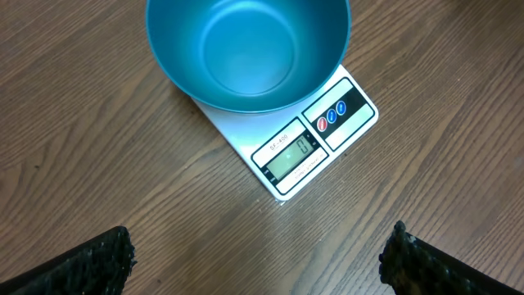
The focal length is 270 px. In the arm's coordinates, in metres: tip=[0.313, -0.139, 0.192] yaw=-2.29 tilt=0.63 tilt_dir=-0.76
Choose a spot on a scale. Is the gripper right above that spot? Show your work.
Scale: pixel (304, 142)
Spot straight below the gripper: (255, 210)
Gap right in the picture ≈ 0.052 m
Gap up in the picture ≈ 0.073 m
Picture right, in the arm's axes = (cos(yaw), sin(yaw)) = (cos(-2.29), sin(-2.29)) = (-0.659, -0.752)
Picture up, in the arm's axes = (-sin(yaw), cos(yaw)) = (0.752, -0.659)
Move = gap right × picture right + gap up × picture up = 0.052 × (-0.659, -0.752) + 0.073 × (0.752, -0.659) = (0.021, -0.087) m
Target = tip + move = (0.313, -0.139) + (0.021, -0.087) = (0.334, -0.226) m
Length of the move = √(0.021² + (-0.087)²) = 0.089 m
Lined up (within 0.02 m)? 0.089 ≥ 0.02, so no
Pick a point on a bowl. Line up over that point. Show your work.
Bowl: pixel (246, 57)
Spot straight below the gripper: (255, 210)
Gap right in the picture ≈ -0.012 m
Gap up in the picture ≈ 0.156 m
Picture right, in the arm's axes = (cos(yaw), sin(yaw)) = (cos(-2.29), sin(-2.29)) = (-0.659, -0.752)
Picture up, in the arm's axes = (-sin(yaw), cos(yaw)) = (0.752, -0.659)
Move = gap right × picture right + gap up × picture up = -0.012 × (-0.659, -0.752) + 0.156 × (0.752, -0.659) = (0.125, -0.094) m
Target = tip + move = (0.313, -0.139) + (0.125, -0.094) = (0.438, -0.233) m
Length of the move = √(0.125² + (-0.094)²) = 0.156 m
Lined up before the move (within 0.02 m)? 0.156 ≥ 0.02, so no
